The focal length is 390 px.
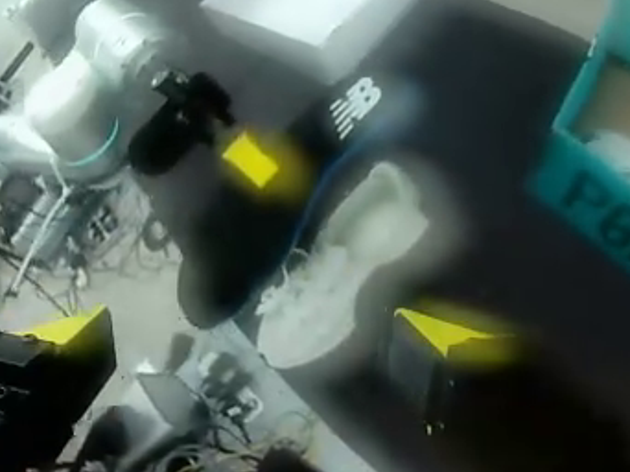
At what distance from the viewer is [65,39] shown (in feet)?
3.987

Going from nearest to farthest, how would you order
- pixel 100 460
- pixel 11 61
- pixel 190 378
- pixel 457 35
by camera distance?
pixel 457 35, pixel 100 460, pixel 190 378, pixel 11 61

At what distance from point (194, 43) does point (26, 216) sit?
1.493 meters

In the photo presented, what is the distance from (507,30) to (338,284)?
0.513 m

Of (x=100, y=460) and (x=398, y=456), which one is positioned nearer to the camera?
(x=398, y=456)

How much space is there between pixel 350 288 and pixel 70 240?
197.6 centimetres

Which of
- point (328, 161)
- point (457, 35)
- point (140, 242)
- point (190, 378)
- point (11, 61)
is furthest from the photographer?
point (11, 61)

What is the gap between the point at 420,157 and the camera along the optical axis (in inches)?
21.39

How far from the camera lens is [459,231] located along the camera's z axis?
0.494 m

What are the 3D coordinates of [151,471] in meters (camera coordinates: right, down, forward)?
(-0.473, 0.776, 1.003)

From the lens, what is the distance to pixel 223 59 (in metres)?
0.762

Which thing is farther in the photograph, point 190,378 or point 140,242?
point 140,242

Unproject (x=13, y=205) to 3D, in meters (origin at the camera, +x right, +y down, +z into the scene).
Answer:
(-1.559, -0.101, 1.591)

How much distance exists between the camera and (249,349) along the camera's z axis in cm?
122.9

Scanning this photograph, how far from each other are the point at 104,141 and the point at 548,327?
609 millimetres

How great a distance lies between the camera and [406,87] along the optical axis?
58.4 cm

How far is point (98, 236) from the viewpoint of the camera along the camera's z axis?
1.787 meters

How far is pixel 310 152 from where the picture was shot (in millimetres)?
287

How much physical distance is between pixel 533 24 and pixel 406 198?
1.386 ft

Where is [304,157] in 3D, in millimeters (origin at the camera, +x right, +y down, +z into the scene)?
(-7, -58, 288)

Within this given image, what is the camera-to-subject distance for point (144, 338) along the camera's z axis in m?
1.530

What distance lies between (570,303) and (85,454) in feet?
4.136

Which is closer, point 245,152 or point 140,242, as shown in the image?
point 245,152
